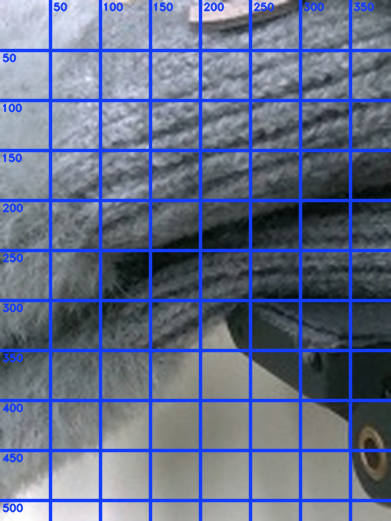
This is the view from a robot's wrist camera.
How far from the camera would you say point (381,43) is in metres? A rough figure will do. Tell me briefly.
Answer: Depth: 0.07 m.
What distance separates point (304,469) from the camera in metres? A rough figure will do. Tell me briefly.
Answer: I'd say 0.18 m.
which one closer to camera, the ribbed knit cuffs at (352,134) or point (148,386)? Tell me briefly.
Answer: The nearer one is the ribbed knit cuffs at (352,134).
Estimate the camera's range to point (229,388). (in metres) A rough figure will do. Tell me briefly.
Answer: I'd estimate 0.21 m.
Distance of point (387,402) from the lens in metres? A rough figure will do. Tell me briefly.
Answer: 0.06 m from the camera.
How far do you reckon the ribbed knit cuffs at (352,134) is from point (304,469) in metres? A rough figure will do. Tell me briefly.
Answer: My estimate is 0.13 m.
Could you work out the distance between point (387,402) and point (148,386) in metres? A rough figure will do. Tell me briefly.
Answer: Roughly 0.05 m in a straight line.
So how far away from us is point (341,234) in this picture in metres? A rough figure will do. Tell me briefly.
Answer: It's about 0.09 m away.
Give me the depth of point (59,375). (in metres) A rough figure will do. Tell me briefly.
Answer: 0.10 m or so.
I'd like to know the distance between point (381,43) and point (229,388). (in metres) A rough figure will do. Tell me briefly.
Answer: roughly 0.15 m
